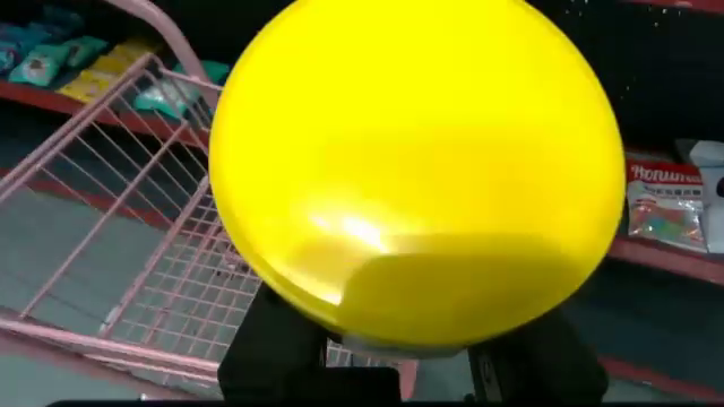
Can you tell how far pixel (640, 71) is from the camera, in inches?
=> 27.6
Pixel (705, 294) — depth, in inches?
=> 39.7
Give me the range from the camera to pixel (82, 276). [inches]
=> 47.5
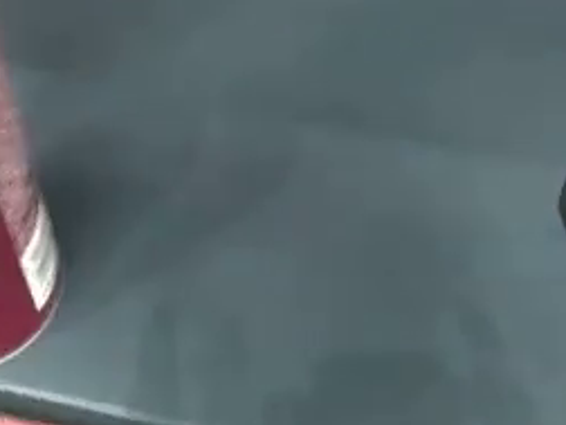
Can you tell how far pixel (488, 333) is from the camera, in inches?
=> 10.5
Pixel (257, 223) — depth, in inches?
=> 11.0
Give me the range from the camera to pixel (369, 266). [inches]
=> 10.9
